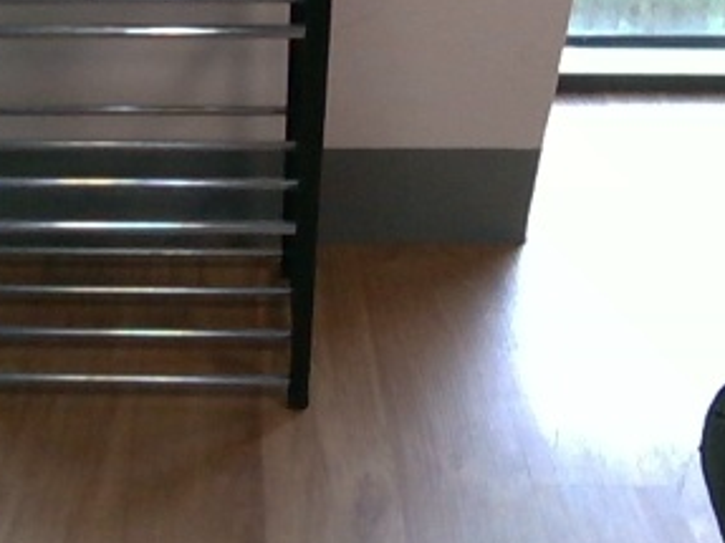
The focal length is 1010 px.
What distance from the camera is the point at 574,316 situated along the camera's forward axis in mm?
944

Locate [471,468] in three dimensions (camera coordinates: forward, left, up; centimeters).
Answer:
(79.2, -7.8, -14.6)

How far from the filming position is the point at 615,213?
3.551 feet

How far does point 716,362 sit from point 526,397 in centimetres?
17.5

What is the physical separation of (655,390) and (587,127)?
17.01 inches

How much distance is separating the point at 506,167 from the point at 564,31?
14.8 centimetres

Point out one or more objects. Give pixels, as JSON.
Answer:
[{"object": "shoe rack", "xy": [6, 175]}]

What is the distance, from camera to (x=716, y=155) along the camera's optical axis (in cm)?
119.2

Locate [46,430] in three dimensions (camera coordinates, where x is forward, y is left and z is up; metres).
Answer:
(0.777, 0.248, -0.126)

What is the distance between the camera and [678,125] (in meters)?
1.238

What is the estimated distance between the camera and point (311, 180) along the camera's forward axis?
2.345 feet

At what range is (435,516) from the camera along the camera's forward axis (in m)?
0.755

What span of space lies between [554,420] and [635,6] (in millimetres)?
652

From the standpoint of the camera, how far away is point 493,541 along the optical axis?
2.438 ft

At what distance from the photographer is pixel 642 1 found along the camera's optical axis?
1277 millimetres
